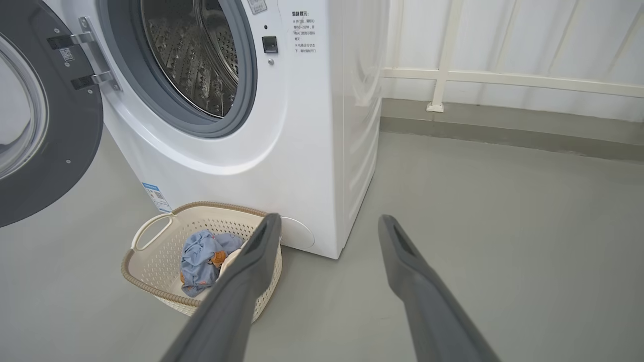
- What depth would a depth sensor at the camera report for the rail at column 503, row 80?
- The rail at column 503, row 80 sits about 92.3 centimetres away.
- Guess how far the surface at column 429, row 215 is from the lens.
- Estimated at 68.8 centimetres.
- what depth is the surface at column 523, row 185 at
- Estimated at 76.2 centimetres.
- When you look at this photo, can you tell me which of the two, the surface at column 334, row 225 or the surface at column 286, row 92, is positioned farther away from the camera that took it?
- That would be the surface at column 334, row 225.
